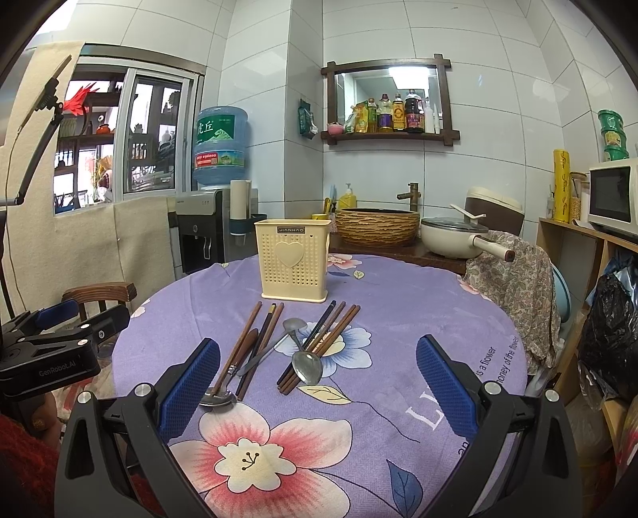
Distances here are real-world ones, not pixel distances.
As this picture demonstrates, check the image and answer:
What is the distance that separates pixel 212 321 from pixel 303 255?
20.4cm

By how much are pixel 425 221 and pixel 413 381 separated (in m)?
0.724

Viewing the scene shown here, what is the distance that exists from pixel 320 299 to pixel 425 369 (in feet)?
1.253

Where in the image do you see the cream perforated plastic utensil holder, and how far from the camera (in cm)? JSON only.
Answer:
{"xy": [294, 259], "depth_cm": 45.7}

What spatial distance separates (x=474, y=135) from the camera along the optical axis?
37.25 inches

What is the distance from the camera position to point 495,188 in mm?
978

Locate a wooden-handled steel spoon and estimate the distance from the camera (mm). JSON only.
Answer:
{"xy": [219, 397], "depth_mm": 217}

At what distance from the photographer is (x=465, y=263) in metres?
0.766

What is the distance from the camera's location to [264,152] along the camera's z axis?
1.070 m

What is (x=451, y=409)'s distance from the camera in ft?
0.229

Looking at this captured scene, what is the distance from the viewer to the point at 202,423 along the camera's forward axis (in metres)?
0.186

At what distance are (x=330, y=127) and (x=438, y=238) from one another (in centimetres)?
86.1

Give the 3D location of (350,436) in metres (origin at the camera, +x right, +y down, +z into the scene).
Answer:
(0.029, 0.151, 0.182)

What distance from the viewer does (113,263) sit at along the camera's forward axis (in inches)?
31.07

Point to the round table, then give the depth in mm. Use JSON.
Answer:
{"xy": [399, 303], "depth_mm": 456}

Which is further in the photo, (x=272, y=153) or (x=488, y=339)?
(x=272, y=153)

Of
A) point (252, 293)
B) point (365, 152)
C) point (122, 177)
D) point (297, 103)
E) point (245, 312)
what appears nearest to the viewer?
point (245, 312)

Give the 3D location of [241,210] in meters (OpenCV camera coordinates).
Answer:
(-0.319, -0.239, 0.955)

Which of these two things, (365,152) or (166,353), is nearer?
(166,353)

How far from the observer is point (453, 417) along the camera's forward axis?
0.221 feet
